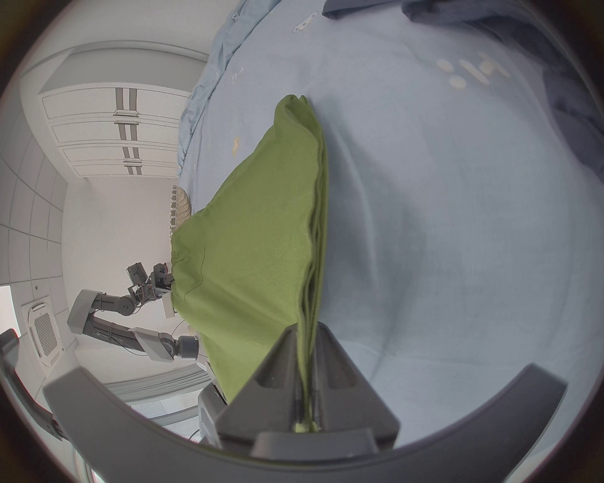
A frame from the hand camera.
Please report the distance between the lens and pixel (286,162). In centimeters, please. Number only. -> 12.4
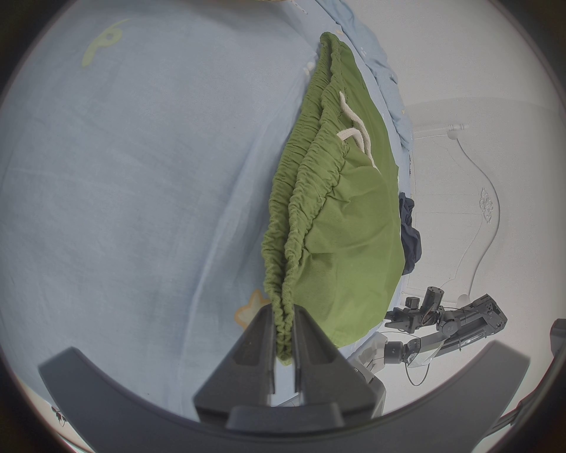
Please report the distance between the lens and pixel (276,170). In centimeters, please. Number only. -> 10.7
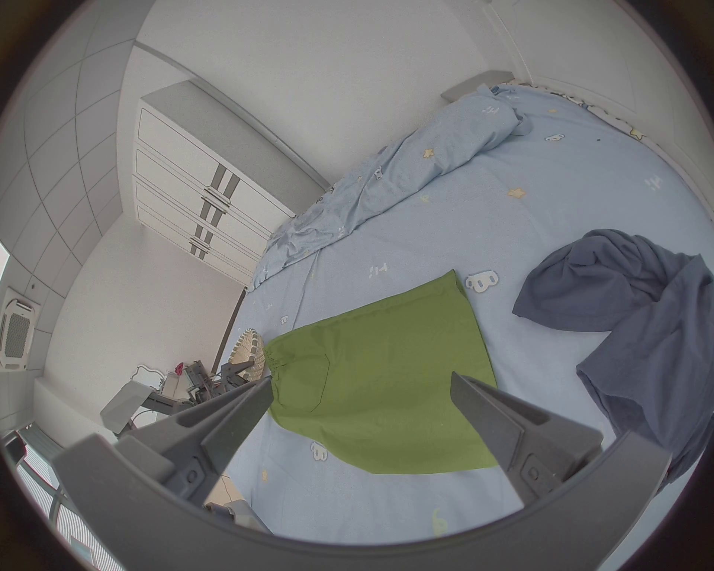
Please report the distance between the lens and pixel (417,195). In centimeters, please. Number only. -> 48.9
